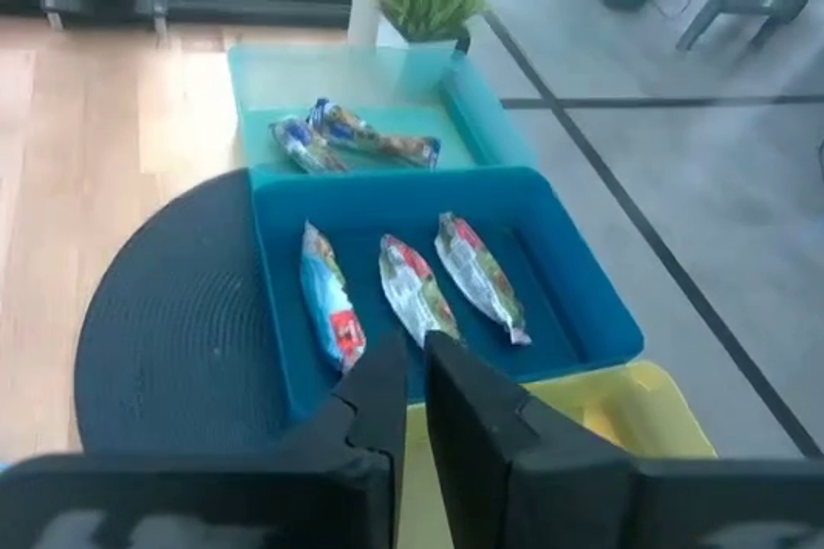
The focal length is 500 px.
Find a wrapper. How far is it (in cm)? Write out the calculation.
Position in the image: (481, 280)
Edges: (439, 220), (527, 344)
Span in pixels = sqrt((527 - 439)^2 + (344 - 220)^2) = 152 px
Real span: about 13.4 cm
Depth = focal length * real span / span in pixels = 500 * 13.4 / 152 = 44.1 cm
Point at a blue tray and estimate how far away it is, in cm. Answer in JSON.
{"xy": [585, 331], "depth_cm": 41.2}
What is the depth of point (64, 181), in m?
0.43
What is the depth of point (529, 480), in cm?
5.5
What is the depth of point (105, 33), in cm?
56.9
